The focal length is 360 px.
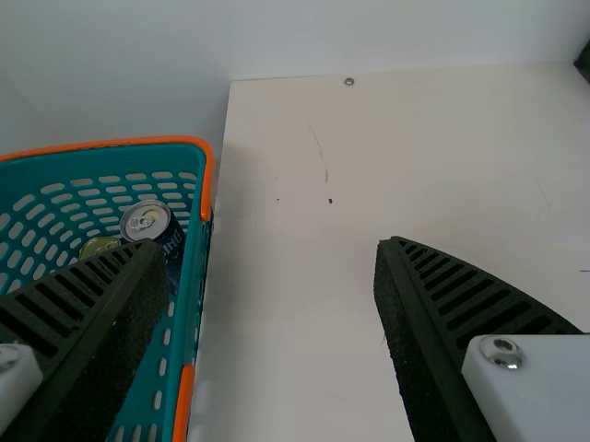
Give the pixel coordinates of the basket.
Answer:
[195, 305]

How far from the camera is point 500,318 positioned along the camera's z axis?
0.263 feet

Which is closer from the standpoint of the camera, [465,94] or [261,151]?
[261,151]

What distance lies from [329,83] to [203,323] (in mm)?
362

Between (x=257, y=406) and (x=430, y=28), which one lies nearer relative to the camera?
(x=257, y=406)

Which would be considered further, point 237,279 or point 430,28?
point 430,28

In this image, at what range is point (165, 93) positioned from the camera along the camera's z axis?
54.0cm

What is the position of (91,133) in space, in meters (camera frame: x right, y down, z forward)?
(-0.342, -0.139, 0.600)

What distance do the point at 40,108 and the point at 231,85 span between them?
0.309 meters

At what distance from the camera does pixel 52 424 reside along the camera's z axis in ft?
0.199

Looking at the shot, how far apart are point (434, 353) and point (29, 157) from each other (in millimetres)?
482

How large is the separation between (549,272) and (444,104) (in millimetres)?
244

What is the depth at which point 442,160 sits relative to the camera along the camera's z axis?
0.420 m

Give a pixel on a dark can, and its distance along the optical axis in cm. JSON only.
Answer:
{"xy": [161, 231], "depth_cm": 37.3}

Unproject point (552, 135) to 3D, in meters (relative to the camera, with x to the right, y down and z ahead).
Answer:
(0.312, -0.097, 0.430)

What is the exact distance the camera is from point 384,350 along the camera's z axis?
1.016 feet

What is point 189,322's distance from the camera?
0.272m

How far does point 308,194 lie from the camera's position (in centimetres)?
40.6

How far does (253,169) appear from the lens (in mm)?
430
